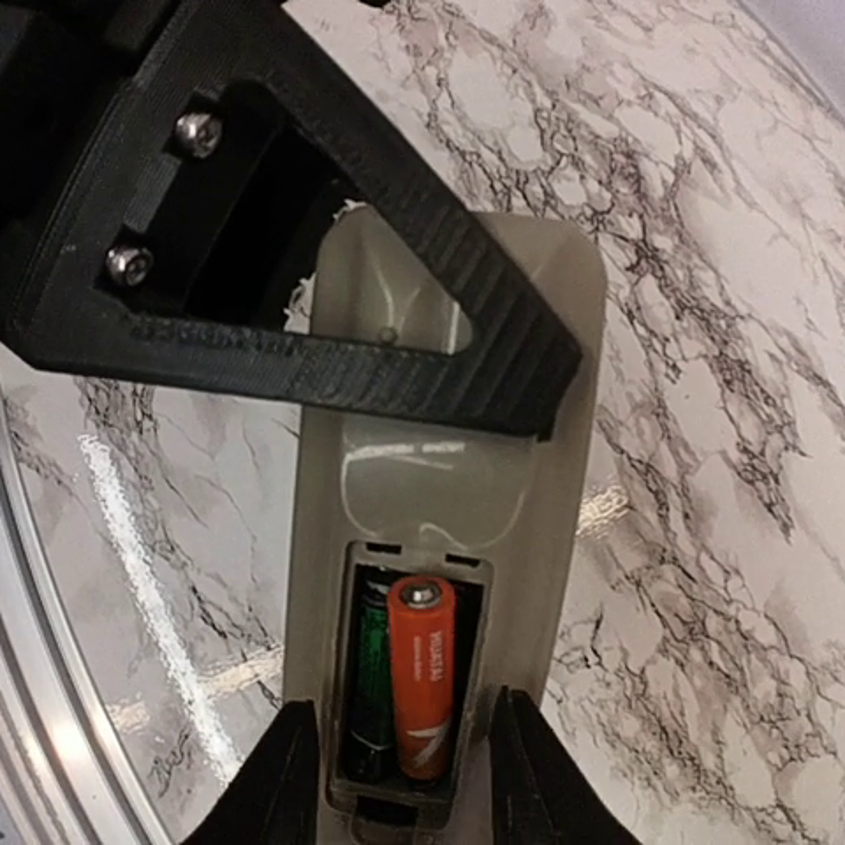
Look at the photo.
Approach-axis distance from fingertips to the orange-red battery near (x=423, y=599), please.
~0.008m.
Tell me how the hand must move, in its own frame, to be at the dark green battery near (x=367, y=747).
Left 0.007m, down 0.010m, forward 0.001m.
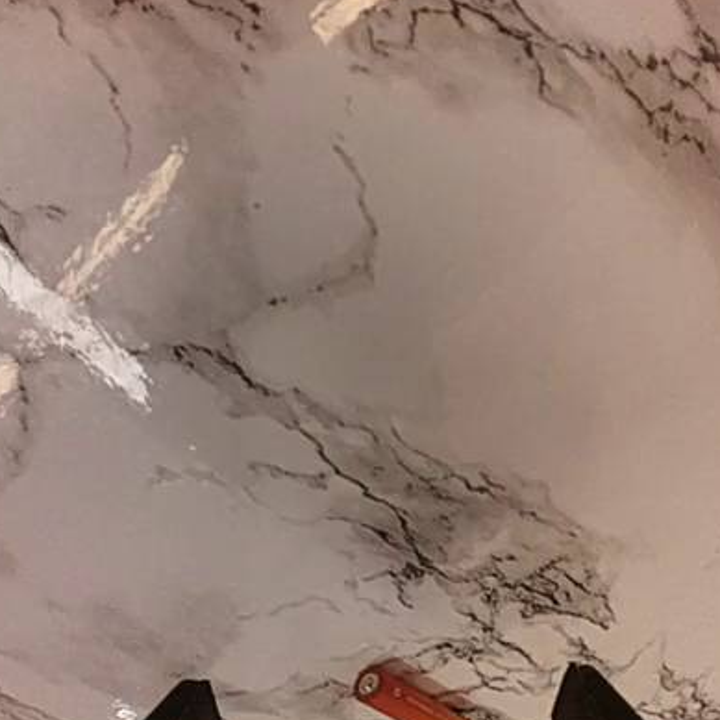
Approach-axis distance from fingertips to the orange battery, please.
~0.035m.
